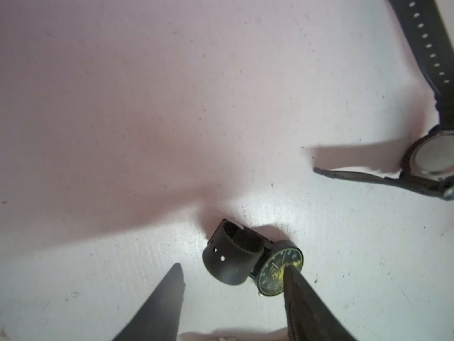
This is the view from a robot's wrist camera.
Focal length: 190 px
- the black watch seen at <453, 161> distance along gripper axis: 5 centimetres
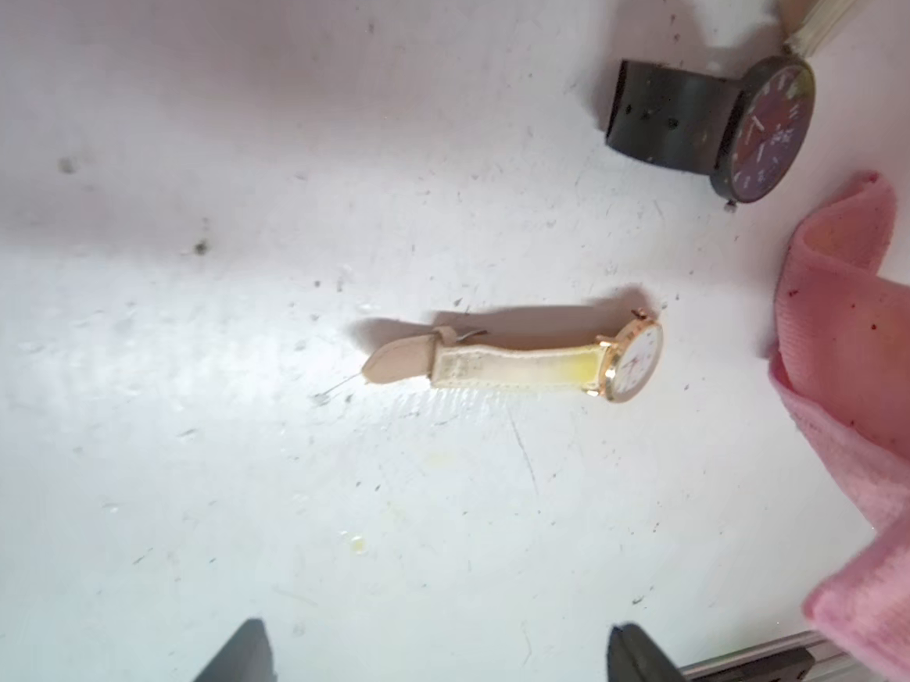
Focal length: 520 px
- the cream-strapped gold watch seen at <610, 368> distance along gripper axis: 10 centimetres
